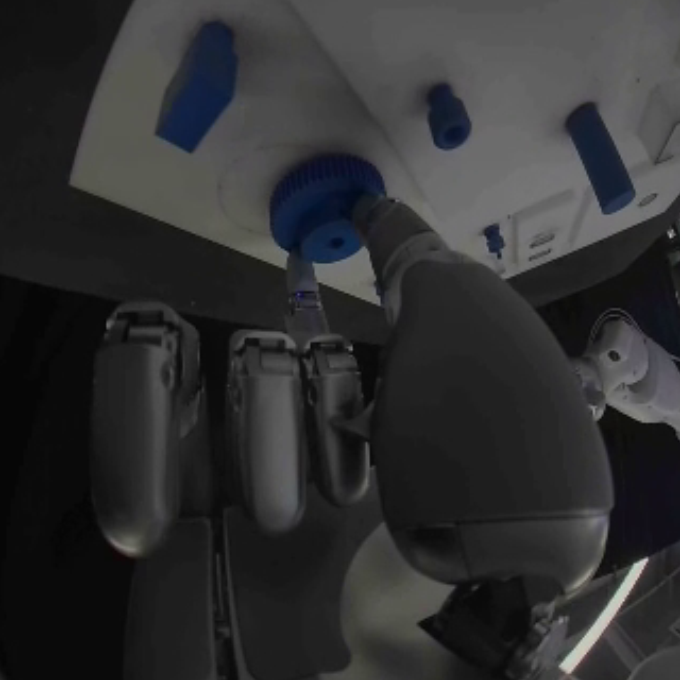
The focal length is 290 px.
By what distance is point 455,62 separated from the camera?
6.5cm

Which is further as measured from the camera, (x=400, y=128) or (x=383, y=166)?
(x=383, y=166)

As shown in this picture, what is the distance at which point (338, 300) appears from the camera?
0.932 ft

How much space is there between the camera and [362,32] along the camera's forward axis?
0.056m

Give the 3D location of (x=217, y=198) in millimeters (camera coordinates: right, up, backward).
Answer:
(-59, 52, -124)

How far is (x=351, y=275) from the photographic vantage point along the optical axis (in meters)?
0.233

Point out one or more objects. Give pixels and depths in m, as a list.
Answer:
- round blue knob (324, 202): 0.121 m

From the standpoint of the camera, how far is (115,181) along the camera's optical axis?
0.312 ft

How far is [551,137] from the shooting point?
92mm

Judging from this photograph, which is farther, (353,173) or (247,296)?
(247,296)

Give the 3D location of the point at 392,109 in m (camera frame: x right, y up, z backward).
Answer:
(0.016, 0.060, -0.080)

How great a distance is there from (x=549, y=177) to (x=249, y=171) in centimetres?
17.9

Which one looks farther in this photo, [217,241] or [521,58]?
[217,241]

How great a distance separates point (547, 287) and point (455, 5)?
510 millimetres

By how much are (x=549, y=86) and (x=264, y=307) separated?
0.251 meters

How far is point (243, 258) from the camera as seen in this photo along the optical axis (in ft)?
0.612

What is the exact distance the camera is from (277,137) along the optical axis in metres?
0.101

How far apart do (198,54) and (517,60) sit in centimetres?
9.3
